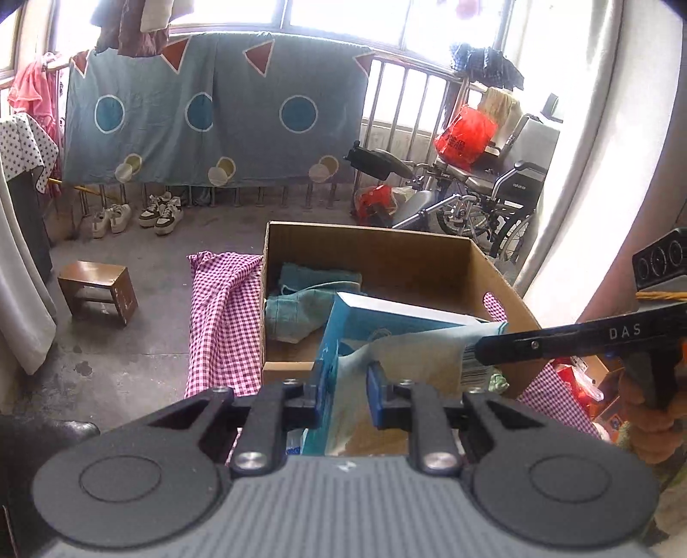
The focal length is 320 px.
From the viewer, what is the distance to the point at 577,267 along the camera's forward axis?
964mm

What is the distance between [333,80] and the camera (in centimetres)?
145.5

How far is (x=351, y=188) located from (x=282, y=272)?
157.2 centimetres

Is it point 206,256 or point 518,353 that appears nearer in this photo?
point 518,353

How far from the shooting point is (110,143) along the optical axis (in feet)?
4.182

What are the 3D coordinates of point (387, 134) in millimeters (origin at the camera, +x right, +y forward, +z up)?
(260, 1800, 968)

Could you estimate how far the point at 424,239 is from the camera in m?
0.552

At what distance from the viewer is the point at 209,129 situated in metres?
1.439

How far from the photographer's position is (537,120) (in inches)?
54.86

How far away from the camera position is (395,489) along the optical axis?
0.049m

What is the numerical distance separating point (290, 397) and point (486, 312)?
496 millimetres

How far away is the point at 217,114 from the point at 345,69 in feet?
2.383

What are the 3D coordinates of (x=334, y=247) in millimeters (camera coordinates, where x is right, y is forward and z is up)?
(-18, 532, 73)

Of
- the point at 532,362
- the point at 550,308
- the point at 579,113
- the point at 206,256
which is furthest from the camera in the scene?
the point at 550,308

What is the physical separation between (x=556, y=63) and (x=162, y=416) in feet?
7.417

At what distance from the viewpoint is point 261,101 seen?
1.427 metres

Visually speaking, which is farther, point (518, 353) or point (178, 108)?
point (178, 108)

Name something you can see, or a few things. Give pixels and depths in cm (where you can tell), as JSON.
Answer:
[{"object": "cardboard box", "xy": [506, 295], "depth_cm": 46.9}, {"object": "clear plastic bag", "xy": [412, 365]}, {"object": "teal cloth", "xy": [300, 301], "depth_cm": 45.9}, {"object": "light-blue box", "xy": [378, 320]}]
